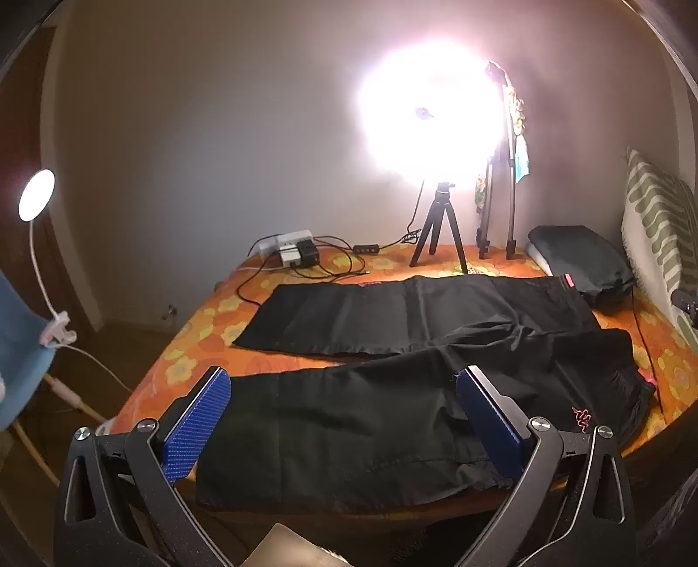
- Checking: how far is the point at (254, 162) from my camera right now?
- I'd estimate 62.1 centimeters.
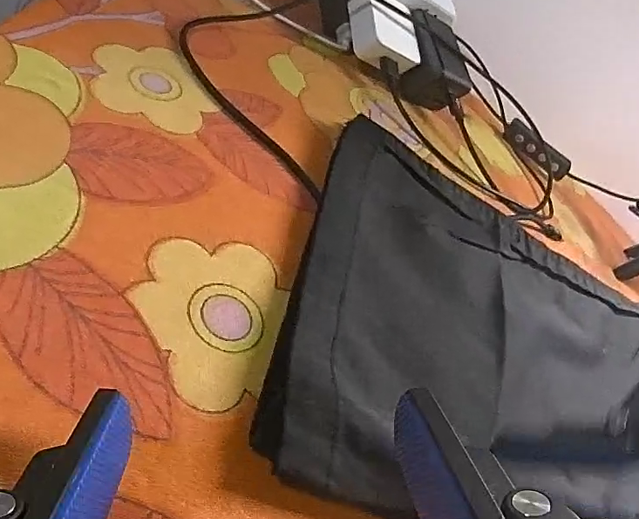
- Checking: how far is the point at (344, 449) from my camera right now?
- I'd estimate 15.9 centimeters.
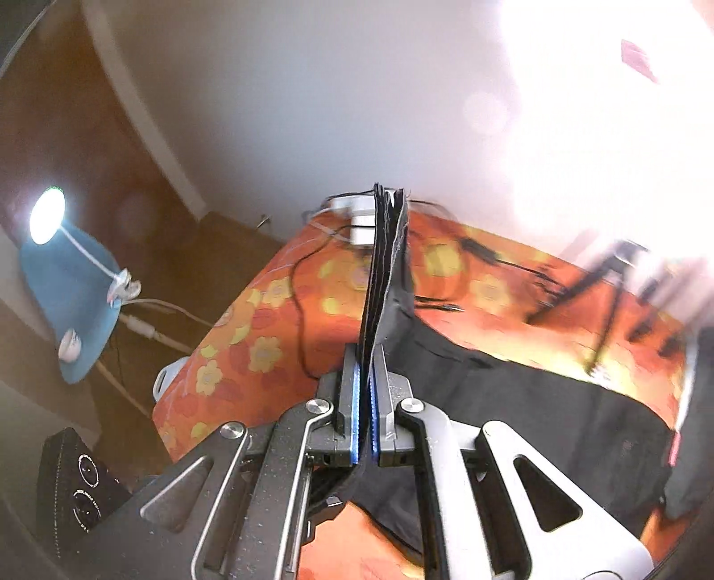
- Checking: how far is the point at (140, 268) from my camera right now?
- I'd estimate 124.4 centimeters.
